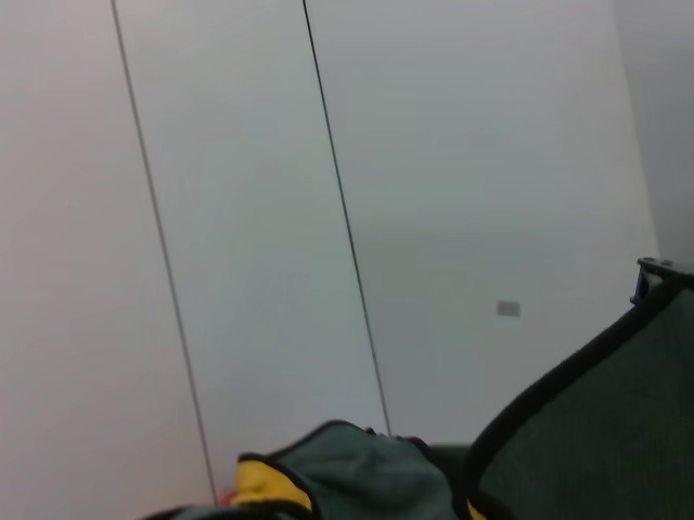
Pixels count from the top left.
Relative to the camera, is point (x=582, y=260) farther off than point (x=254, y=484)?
Yep.

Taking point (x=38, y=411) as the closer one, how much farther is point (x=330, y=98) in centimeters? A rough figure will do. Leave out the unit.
49

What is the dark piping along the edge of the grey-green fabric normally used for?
Finishing and protecting the fabric's edge

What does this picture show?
It shows a pale panelled surface rising behind dark grey-green fabric items with black edging and a bit of yellow.

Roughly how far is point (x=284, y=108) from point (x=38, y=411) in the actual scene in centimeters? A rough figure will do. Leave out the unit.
48

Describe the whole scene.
Most of the view is a pale, smooth surface divided by dark, slanting seams, with a small grey rectangle on it towards the right. Along the bottom and lower right are grey-green fabric pieces with black edging, and some yellow shows near the bottom. A small dark fitting sticks up at the right edge.

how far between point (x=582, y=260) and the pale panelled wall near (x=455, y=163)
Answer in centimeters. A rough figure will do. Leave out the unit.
20

